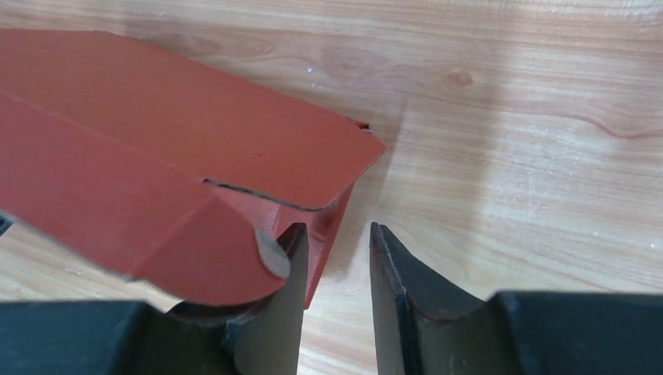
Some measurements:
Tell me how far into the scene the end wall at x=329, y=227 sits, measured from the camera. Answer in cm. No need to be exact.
18 centimeters
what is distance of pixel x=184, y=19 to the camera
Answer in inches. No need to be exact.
7 inches
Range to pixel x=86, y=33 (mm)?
179 millimeters
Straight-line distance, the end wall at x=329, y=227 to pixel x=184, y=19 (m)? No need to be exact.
0.12 meters
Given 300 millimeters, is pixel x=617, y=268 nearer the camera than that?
yep
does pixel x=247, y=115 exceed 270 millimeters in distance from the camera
nope
